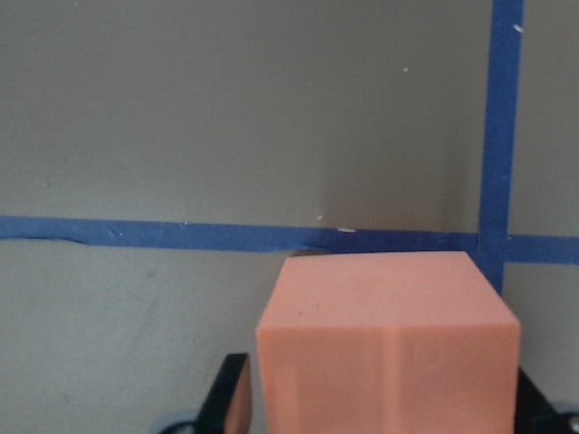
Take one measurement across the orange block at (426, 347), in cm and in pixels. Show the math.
Physical size ≈ 5.9 cm
Endpoints: (258, 347), (518, 347)
Apparent size = 518 - 258 = 260 px
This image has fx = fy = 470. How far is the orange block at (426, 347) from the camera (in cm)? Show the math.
Distance = focal length · physical size / apparent size = 470 · 5.9 / 260 = 10.7 cm
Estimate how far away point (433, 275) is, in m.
0.139
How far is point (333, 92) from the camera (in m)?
0.159
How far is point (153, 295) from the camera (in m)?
0.176
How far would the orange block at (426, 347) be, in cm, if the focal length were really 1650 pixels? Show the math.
Distance = focal length · physical size / apparent size = 1650 · 5.9 / 260 = 37.4 cm
